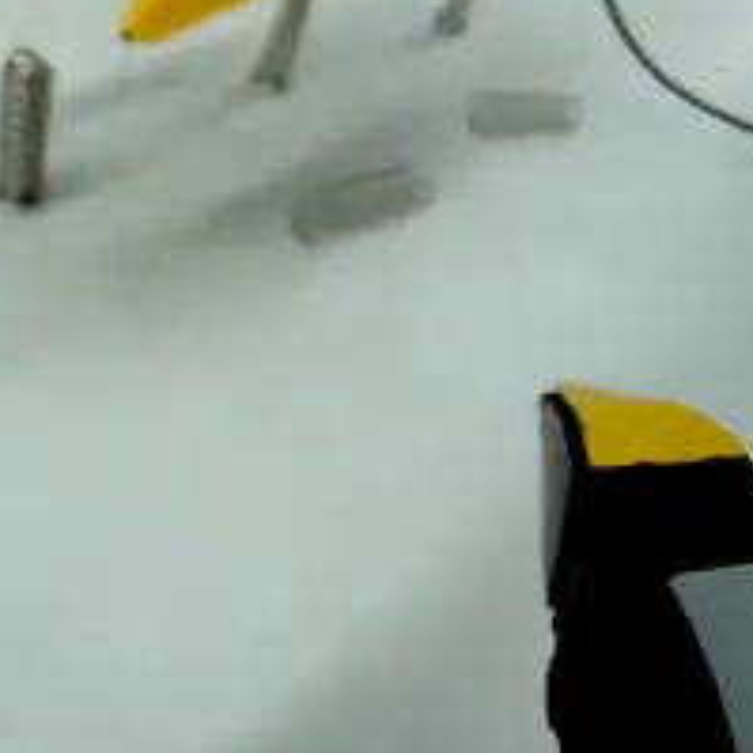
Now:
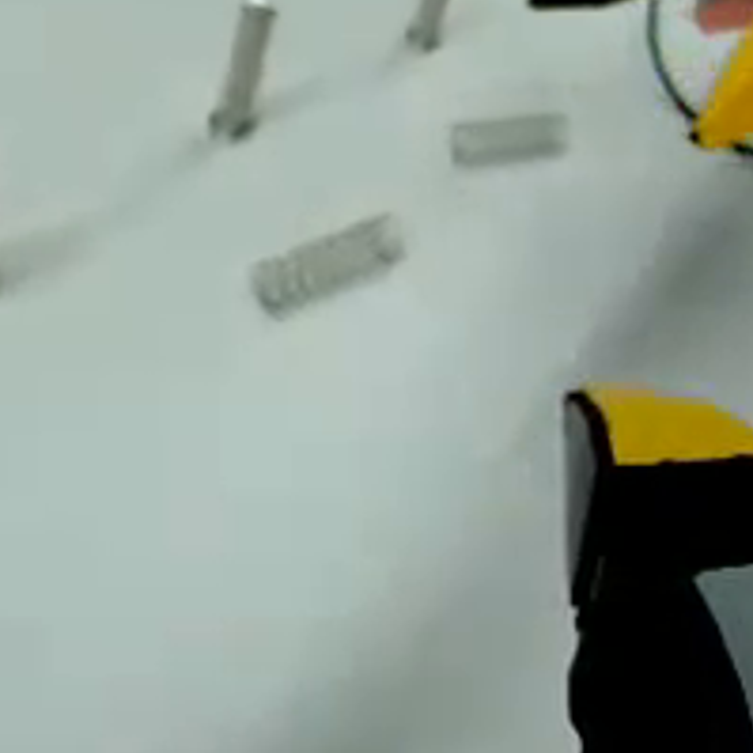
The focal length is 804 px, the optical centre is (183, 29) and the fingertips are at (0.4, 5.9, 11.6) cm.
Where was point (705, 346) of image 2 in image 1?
[707, 325]
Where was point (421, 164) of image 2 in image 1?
[444, 129]
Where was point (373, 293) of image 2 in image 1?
[398, 236]
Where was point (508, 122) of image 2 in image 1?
[526, 98]
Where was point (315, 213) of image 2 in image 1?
[347, 162]
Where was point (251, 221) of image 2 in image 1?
[289, 163]
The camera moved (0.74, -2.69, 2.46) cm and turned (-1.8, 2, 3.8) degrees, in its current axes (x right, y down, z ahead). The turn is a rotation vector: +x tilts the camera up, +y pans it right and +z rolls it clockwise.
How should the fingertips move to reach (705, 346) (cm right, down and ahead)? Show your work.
Match in image 1: (707, 325)
Lens distortion: too large to triangulate
Depth ~ 23.4 cm
Right of the camera ~ 19.2 cm
Down from the camera ~ 11.7 cm
From the fingertips = (right, down, depth) - fingertips = (19.2, 11.7, 23.4) - (0.4, 5.9, 11.6) = (18.8, 5.8, 11.8) cm
Is that point where the fingertips would close? no
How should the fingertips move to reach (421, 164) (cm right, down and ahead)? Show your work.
Match in image 1: (444, 129)
Lens distortion: small
Corrected for the turn = (444, 129) rotated by (1.8, -2, -3.8) degrees = (418, 86)
Shift in y = 86 - 164 = -78 px
Pixels from centre = 86 - 29 = 57 px
Depth = (focal length * move down - pixels from centre * move ahead) / shift = (804 * (-2.69) - 57 * 2.46) / (-78) = (-2162.76 - 140.22) / (-78) = -2302.98 / (-78) = 29.5 cm
Right of the camera ~ 9.1 cm
Down from the camera ~ 5.2 cm
From the fingertips = (right, down, depth) - fingertips = (9.1, 5.2, 29.5) - (0.4, 5.9, 11.6) = (8.7, -0.7, 17.9) cm
Is that point where the fingertips would close? no
